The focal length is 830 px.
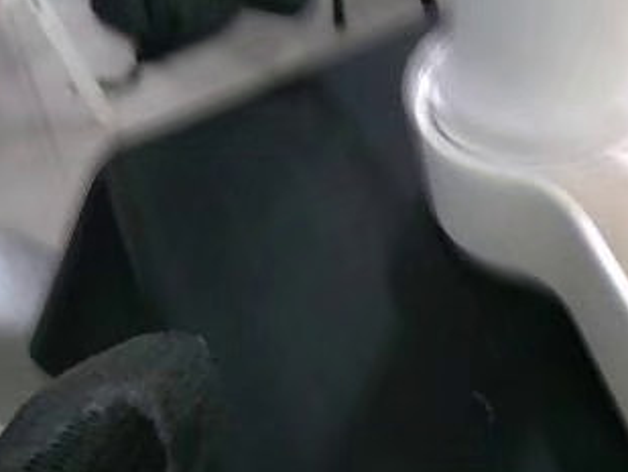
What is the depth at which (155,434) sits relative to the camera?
0.277 feet

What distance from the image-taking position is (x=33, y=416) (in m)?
0.079

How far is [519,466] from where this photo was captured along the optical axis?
0.696 feet

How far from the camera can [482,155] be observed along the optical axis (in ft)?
0.735

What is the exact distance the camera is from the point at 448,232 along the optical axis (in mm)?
259

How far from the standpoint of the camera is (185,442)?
9.2cm

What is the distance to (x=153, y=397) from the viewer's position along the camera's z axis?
0.280 feet

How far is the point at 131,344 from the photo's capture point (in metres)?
0.099
